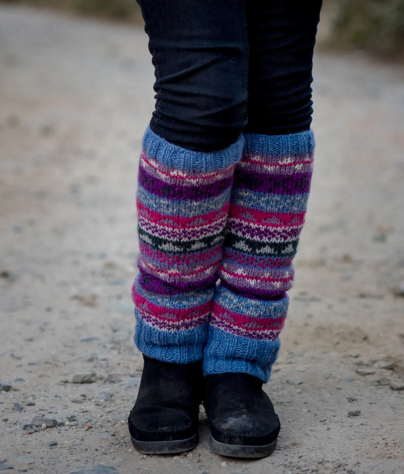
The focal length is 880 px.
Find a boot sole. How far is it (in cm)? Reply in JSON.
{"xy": [241, 449], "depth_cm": 126.2}
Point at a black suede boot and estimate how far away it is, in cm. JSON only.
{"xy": [166, 407], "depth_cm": 131.1}
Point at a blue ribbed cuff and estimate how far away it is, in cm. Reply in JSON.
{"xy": [189, 155], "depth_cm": 122.0}
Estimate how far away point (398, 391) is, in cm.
150.2
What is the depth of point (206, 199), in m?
1.246
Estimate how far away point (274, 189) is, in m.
1.306
